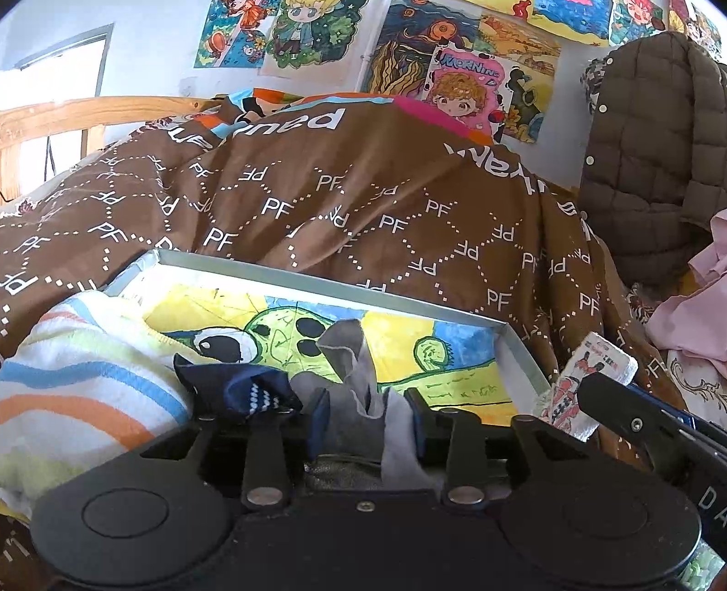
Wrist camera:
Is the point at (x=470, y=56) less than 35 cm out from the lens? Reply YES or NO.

NO

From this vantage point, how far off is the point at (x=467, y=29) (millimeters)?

~726 mm

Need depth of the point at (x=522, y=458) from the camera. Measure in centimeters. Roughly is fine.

~7 cm

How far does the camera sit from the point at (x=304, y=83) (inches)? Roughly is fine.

~33 in

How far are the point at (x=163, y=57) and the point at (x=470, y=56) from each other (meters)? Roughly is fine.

~0.99 m

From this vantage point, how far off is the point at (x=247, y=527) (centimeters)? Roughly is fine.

~5 cm

